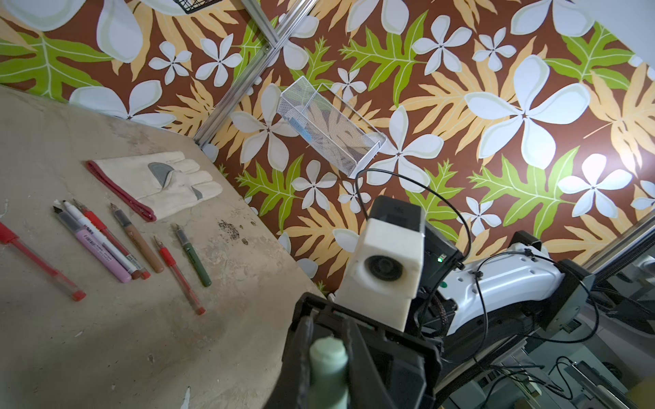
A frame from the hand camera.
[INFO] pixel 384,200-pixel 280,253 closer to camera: pixel 384,200
